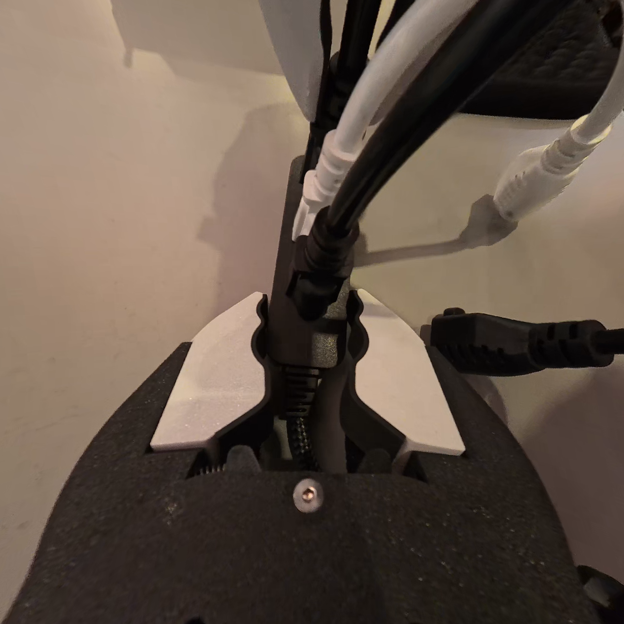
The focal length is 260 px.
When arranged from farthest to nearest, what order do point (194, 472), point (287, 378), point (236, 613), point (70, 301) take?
point (70, 301) > point (287, 378) > point (194, 472) > point (236, 613)

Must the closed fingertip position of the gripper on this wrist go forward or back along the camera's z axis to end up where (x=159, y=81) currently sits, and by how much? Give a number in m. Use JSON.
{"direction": "forward", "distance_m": 0.040}

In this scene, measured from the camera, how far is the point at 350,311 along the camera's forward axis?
0.127 m

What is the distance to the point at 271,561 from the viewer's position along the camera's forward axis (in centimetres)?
4.1

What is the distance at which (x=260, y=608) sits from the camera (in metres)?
0.037

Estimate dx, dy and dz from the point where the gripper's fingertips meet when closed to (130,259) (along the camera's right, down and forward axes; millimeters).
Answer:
(-102, -22, 5)

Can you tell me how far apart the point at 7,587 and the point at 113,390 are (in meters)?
0.082

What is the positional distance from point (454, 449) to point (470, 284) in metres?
0.134

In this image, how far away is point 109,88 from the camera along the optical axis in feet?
0.584

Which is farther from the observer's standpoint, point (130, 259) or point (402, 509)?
point (130, 259)

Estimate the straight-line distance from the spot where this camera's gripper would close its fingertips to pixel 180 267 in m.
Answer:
0.077

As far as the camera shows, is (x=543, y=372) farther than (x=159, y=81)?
No

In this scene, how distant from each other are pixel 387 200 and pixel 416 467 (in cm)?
16.3

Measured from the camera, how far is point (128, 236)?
153 millimetres

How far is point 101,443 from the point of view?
0.200 ft

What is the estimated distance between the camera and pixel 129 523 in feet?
0.149

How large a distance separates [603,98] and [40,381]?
0.896 ft

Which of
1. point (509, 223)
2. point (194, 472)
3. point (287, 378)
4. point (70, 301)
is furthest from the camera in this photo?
point (509, 223)

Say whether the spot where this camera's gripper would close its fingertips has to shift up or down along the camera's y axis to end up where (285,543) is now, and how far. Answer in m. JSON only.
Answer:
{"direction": "down", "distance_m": 0.047}

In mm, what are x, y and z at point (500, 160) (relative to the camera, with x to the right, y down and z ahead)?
(141, -113, 196)

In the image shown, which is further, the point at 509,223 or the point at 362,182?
the point at 509,223

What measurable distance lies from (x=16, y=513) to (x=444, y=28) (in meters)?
0.230

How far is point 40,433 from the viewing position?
0.404 feet

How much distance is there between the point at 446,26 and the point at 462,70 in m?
0.042

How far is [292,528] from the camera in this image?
4.5 centimetres

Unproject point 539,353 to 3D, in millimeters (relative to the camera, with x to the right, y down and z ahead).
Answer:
(86, 16, 99)

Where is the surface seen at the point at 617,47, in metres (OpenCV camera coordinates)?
(0.254, -0.220, 0.218)
